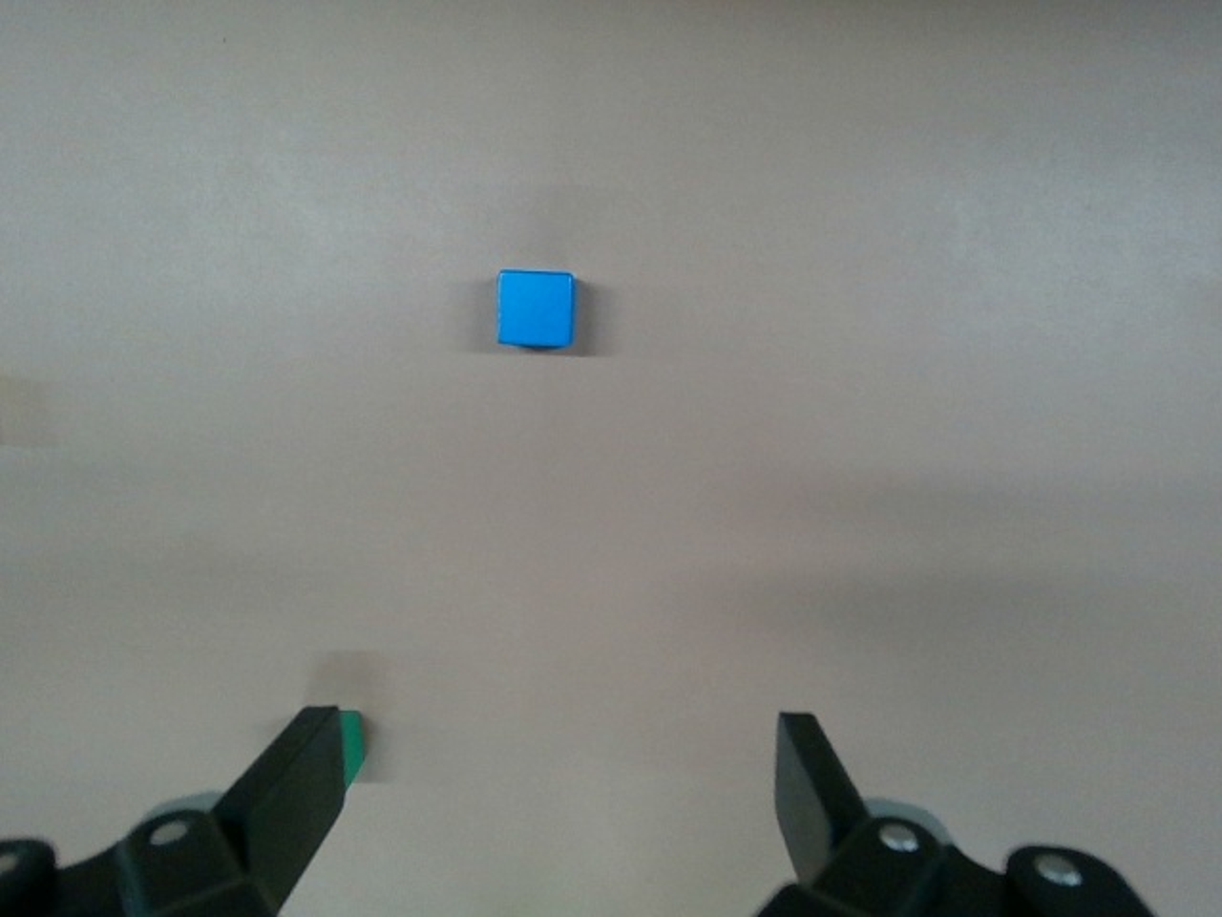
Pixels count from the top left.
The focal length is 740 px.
width across the blue block	49 mm
